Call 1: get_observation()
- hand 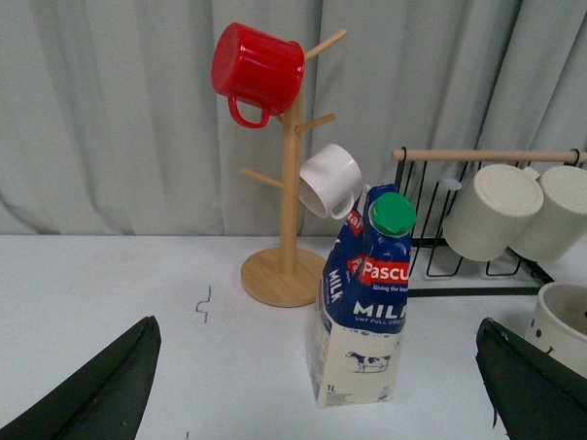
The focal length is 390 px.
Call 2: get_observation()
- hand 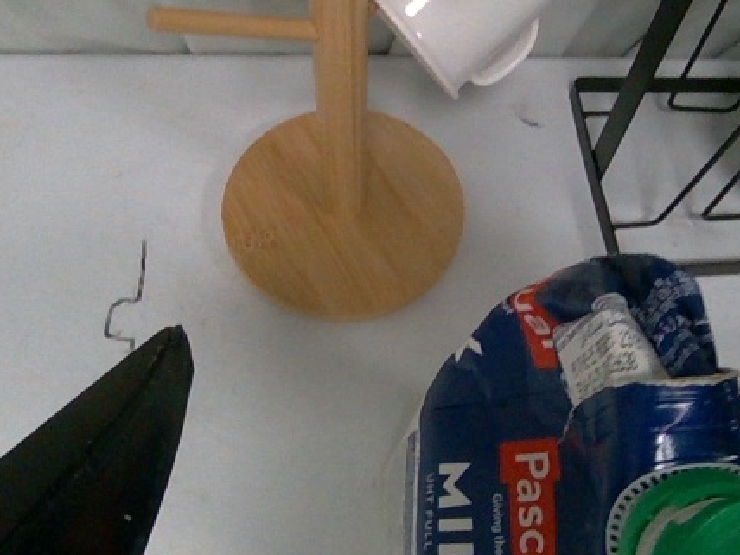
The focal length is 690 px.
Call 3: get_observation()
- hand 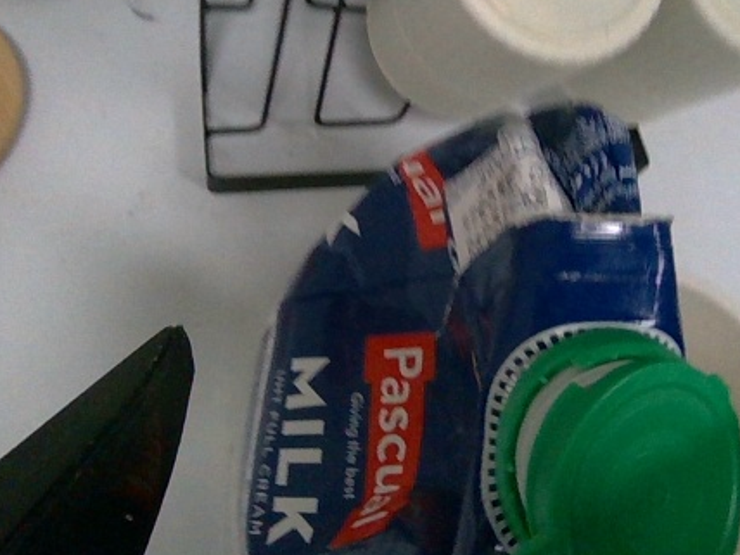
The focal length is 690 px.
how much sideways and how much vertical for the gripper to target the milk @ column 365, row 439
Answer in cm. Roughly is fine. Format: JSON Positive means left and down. {"left_cm": 2, "down_cm": 4}
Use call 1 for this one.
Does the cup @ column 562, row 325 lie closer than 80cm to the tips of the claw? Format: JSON {"estimate": true}
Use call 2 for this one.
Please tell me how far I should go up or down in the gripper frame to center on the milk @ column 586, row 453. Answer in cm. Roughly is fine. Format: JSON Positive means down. {"down_cm": 3}
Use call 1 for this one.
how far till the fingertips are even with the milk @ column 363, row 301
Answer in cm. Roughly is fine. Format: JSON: {"estimate_cm": 15}
